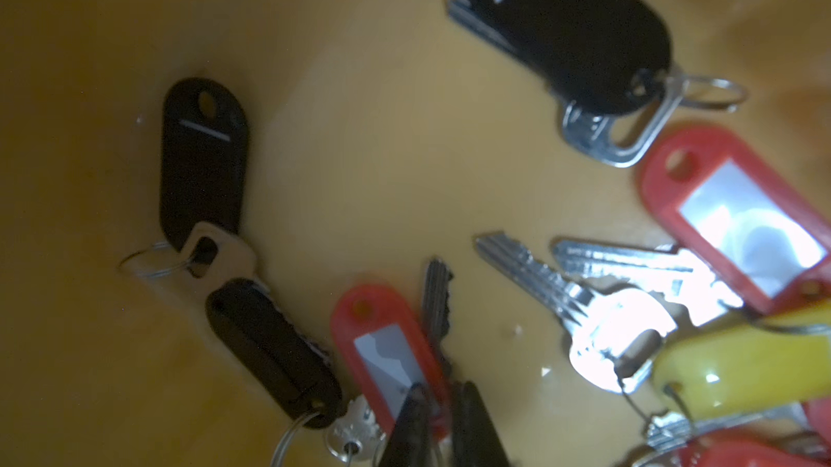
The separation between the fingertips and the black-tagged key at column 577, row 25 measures 0.092 meters.
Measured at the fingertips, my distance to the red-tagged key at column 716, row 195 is 0.081 meters.
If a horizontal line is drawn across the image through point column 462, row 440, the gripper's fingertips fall above it.
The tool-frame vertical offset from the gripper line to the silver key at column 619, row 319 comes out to 0.023 meters up.
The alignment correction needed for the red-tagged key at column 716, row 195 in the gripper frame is 0.060 meters right and 0.055 meters up.
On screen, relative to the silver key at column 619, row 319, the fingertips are lower.
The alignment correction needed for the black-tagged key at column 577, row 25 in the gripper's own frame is 0.029 meters right and 0.086 meters up.
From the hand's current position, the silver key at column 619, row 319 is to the right.
